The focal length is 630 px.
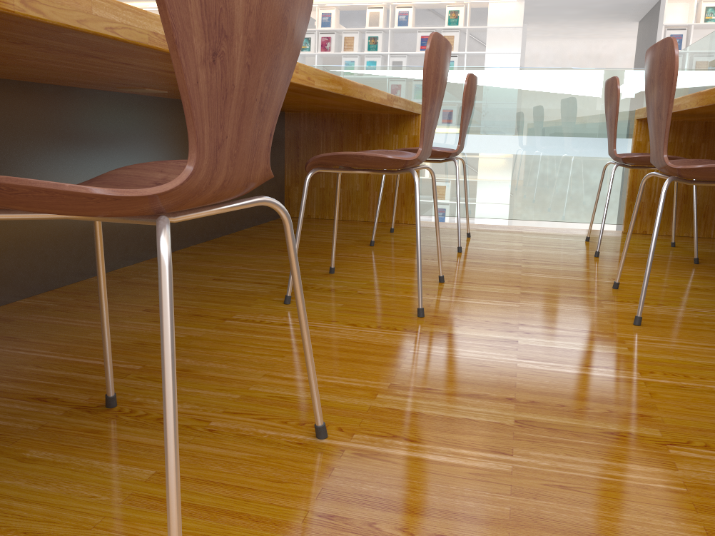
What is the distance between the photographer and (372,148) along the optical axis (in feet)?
10.7

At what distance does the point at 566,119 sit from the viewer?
10.4ft

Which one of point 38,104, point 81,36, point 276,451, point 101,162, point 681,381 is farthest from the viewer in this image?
point 101,162

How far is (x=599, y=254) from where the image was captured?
8.39 feet

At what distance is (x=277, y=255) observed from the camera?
2.36 meters

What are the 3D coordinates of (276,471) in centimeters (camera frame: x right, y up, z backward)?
(-11, -27, -85)

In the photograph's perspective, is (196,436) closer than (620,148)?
Yes

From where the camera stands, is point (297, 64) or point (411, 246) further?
point (411, 246)

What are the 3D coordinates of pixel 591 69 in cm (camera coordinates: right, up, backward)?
(115, 98, -311)

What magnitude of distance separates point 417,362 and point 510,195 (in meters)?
2.20

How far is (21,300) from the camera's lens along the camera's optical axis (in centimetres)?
165

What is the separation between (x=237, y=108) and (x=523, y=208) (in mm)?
2833

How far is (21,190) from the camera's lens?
54 centimetres

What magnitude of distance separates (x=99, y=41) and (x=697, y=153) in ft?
9.68

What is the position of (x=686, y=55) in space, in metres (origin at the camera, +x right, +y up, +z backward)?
(2.82, 1.82, -5.41)

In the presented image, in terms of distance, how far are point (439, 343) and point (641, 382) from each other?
0.41 meters

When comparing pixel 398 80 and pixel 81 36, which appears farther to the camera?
pixel 398 80

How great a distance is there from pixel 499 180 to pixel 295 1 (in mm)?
2694

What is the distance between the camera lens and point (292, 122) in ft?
11.0

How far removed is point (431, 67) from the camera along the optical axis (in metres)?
1.52

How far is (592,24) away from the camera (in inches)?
409

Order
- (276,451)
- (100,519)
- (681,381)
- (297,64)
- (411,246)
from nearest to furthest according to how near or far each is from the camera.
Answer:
(100,519) → (276,451) → (681,381) → (297,64) → (411,246)

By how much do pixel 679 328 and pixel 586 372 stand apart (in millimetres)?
466
